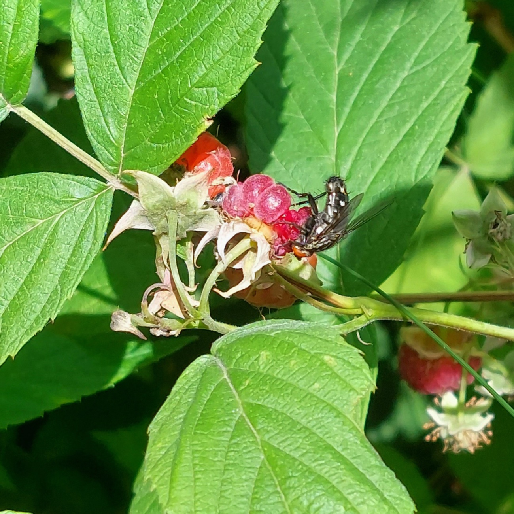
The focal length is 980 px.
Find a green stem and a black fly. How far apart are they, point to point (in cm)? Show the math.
Green stem: pixel (70, 147), depth: about 11.7 cm
Black fly: pixel (330, 219), depth: about 13.1 cm
Offset in the image plane: about 3.3 cm
Depth offset = 13.1 - 11.7 = 1.4 cm
Total distance = sqrt(offset in the image plane^2 + depth offset^2) = sqrt(3.3^2 + 1.4^2) = 3.6 cm
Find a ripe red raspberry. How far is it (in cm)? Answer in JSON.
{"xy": [431, 371], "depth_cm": 16.1}
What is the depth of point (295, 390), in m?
0.105
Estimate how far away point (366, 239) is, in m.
0.150
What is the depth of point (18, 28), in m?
0.117
